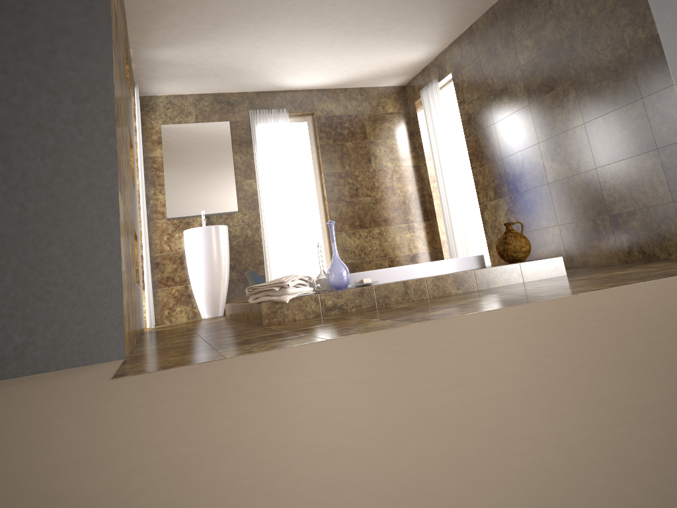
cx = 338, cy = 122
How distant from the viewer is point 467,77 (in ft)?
19.7

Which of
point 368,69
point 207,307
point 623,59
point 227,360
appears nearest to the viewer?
point 227,360

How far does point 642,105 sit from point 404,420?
376 centimetres

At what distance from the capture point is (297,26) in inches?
210

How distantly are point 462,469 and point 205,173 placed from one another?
6.13 m

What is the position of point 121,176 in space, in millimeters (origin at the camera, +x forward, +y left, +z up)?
(2768, 1052, -260)

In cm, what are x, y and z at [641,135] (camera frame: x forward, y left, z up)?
(392, -208, -9)

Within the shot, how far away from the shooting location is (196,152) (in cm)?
648

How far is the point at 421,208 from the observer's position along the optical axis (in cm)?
707

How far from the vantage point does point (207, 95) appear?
6.72 meters

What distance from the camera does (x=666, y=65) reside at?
12.1 ft

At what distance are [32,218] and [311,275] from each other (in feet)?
22.9

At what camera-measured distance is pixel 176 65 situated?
5.80 metres

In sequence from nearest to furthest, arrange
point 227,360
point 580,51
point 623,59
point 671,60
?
point 227,360
point 671,60
point 623,59
point 580,51

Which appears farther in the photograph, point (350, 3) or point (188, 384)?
point (350, 3)

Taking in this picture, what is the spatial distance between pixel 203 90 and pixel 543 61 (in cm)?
376

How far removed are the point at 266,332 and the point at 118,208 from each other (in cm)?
87

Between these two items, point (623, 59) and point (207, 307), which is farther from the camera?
point (207, 307)

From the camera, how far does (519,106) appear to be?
520 cm

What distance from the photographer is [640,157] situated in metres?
3.94

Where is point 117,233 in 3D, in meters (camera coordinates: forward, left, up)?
(2.47, 0.95, -0.48)

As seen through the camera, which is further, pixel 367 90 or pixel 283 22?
pixel 367 90

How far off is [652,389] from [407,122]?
263 inches
